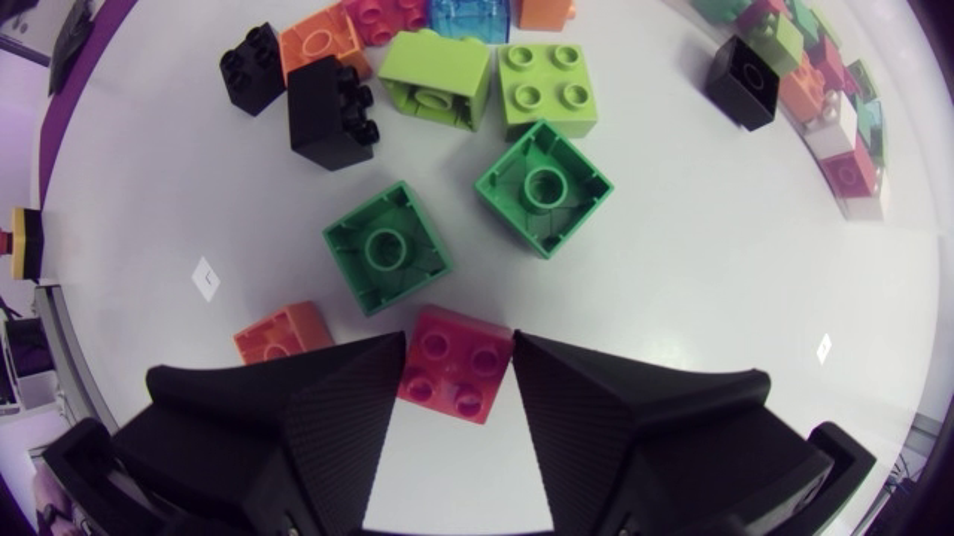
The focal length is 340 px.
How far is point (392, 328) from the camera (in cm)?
12.3
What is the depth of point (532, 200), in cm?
9.9
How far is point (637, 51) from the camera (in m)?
0.118
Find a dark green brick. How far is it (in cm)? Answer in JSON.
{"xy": [385, 247], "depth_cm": 11.0}
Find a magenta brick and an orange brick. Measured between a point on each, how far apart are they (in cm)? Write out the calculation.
Magenta brick: pixel (455, 367), depth ≈ 10.2 cm
Orange brick: pixel (285, 331), depth ≈ 10.8 cm
Offset across the image ≈ 6.2 cm
Depth offset = 10.8 - 10.2 = 0.6 cm
Distance = √(offset across the image² + depth offset²) = √(6.2² + 0.6²) = 6.2 cm
